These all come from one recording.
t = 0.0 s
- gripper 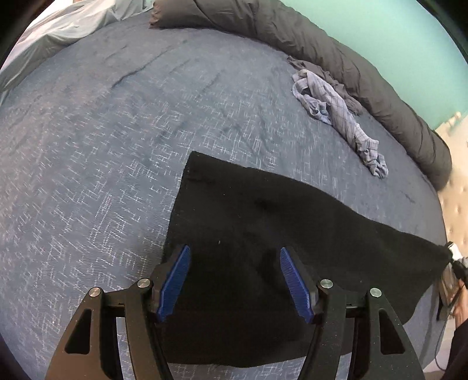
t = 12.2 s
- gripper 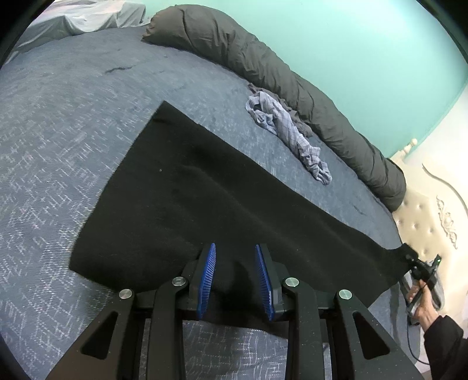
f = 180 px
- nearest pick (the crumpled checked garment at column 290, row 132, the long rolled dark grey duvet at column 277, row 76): crumpled checked garment
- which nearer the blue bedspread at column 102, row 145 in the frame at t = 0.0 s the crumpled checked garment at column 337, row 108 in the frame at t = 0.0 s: blue bedspread
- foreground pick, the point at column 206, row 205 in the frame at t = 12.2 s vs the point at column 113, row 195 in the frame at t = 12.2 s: point at column 113, row 195 in the frame at t = 12.2 s
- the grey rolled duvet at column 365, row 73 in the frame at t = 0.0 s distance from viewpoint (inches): 17.0
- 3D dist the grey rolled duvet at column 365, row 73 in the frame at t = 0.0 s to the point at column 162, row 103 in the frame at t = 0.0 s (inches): 29.3
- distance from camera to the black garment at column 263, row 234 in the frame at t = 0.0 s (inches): 6.3
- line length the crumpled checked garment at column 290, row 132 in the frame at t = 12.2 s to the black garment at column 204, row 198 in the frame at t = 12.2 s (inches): 12.8
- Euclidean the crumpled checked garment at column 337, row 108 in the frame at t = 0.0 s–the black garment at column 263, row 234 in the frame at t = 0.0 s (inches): 12.3
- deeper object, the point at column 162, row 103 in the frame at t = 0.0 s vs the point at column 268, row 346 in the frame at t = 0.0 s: point at column 162, row 103 in the frame at t = 0.0 s
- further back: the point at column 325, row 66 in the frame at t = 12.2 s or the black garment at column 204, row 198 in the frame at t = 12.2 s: point at column 325, row 66 in the frame at t = 12.2 s
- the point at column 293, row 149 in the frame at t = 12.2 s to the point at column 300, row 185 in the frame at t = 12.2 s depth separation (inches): 2.6
